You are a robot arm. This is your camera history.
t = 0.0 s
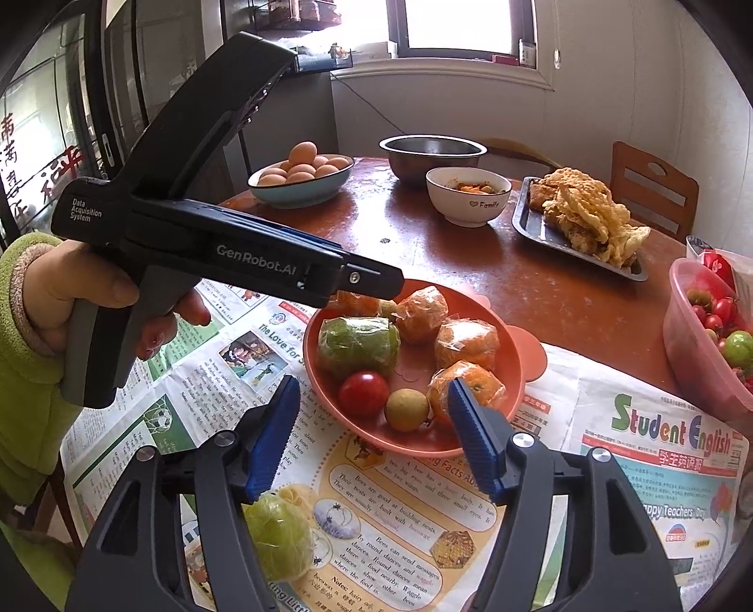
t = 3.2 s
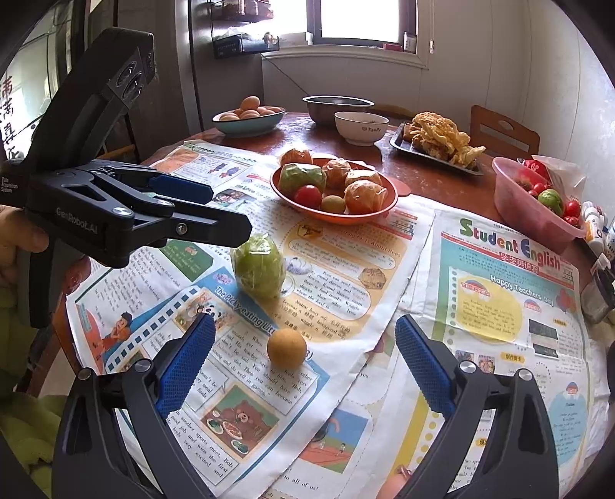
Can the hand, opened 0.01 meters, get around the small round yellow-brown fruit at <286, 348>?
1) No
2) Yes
1

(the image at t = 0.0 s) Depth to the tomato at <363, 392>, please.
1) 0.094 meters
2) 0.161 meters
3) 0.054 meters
2

